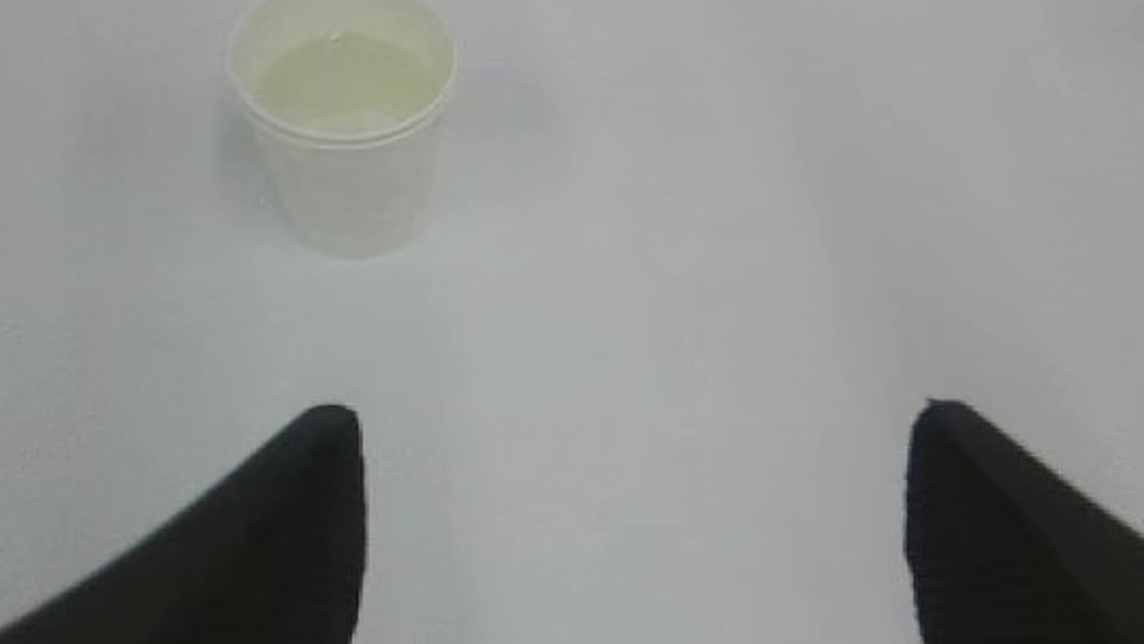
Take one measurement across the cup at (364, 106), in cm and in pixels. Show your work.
Physical size ≈ 6.8 cm
Edge pixels: (261, 149), (455, 70)
Apparent size = √((455 - 261)² + (149 - 70)²) = 209 px
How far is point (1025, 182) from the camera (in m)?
0.471
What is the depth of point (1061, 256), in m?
0.449
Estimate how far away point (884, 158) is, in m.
0.467
